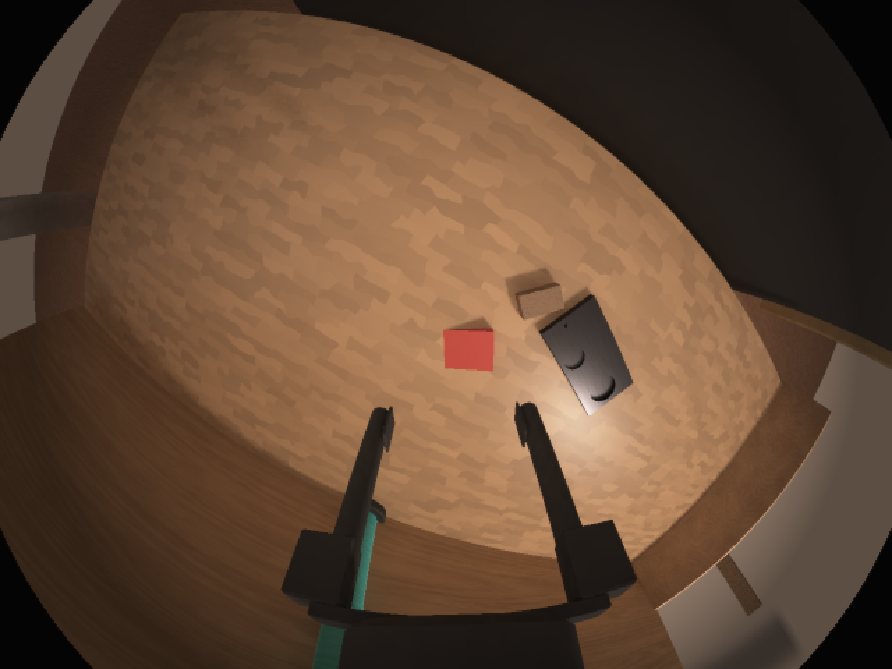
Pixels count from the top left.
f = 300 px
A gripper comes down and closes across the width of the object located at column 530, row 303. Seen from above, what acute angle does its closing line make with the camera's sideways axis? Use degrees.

Approx. 77 degrees

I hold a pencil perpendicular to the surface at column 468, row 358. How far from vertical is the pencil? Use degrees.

Approx. 15 degrees

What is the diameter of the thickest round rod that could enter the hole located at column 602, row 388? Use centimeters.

Approx. 5 cm

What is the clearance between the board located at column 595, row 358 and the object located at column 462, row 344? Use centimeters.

Approx. 7 cm

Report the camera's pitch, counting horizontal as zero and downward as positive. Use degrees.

Approx. 72 degrees

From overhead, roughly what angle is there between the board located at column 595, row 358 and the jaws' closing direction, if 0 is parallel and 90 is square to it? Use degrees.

Approx. 56 degrees

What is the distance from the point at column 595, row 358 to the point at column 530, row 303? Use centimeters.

Approx. 15 cm

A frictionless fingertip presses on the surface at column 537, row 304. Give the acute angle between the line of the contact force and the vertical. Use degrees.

Approx. 0 degrees

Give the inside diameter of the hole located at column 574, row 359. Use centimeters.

Approx. 4 cm

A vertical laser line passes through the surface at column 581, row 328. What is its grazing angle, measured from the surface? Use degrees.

Approx. 90 degrees

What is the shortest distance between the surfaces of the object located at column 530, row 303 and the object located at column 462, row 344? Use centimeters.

Approx. 4 cm

